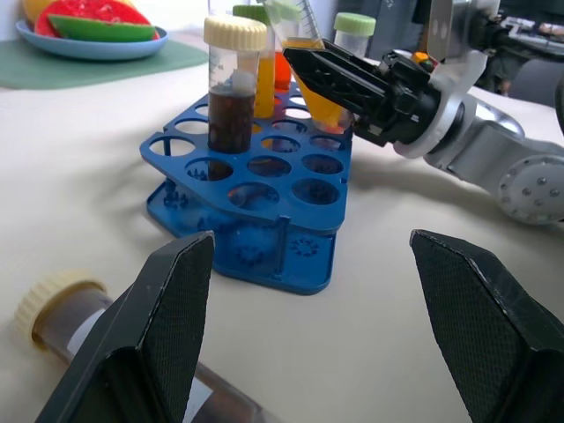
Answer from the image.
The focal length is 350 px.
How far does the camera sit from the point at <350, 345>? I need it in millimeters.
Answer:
Around 173 mm.
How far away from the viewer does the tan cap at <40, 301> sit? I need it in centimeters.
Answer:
Around 14.7 cm.
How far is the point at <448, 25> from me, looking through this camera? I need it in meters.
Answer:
Around 0.228 m.
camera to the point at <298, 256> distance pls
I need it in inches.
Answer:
Around 8.5 in.
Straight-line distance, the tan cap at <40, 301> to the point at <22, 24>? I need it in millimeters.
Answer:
Around 544 mm.
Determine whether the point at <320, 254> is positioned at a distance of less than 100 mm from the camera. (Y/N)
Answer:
N.
